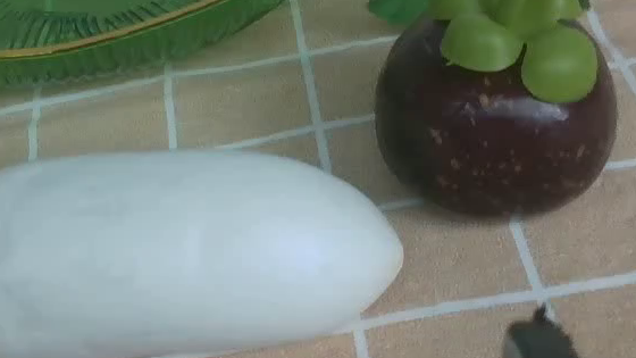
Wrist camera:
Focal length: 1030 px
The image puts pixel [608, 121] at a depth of 27.5 cm.
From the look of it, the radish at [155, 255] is 24.4 cm from the camera.
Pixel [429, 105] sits 27.0 cm from the camera.
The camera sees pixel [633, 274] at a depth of 27.6 cm.
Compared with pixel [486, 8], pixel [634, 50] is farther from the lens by 6.8 cm.
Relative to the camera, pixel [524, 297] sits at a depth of 27.6 cm.
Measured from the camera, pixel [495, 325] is 27.1 cm away.
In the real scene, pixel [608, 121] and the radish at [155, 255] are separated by 12.3 cm, point to point.
